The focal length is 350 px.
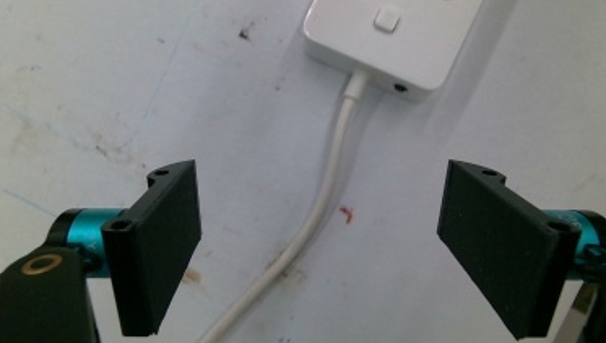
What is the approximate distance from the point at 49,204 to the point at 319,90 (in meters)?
0.205

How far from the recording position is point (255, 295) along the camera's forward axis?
0.748ft

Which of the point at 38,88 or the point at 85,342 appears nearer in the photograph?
the point at 85,342

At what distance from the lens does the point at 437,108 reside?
8.95 inches

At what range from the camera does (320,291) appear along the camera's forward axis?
0.228 metres

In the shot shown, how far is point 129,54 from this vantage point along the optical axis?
0.241m

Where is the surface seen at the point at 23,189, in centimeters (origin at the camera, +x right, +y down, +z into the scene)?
(-20.0, 1.3, 24.2)

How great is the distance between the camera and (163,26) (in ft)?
0.788

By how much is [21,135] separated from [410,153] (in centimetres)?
27.1

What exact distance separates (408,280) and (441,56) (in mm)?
136

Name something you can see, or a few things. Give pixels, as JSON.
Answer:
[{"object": "cord", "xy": [327, 187]}]

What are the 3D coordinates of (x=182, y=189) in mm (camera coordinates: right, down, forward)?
(-33, 5, 97)

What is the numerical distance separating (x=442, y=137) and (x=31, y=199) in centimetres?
28.5

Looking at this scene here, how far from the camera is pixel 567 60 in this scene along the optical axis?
8.81 inches

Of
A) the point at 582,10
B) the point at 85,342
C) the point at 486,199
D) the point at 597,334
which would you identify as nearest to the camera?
the point at 85,342

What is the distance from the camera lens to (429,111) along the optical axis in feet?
0.747

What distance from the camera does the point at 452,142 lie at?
226 mm

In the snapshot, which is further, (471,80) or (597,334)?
(471,80)
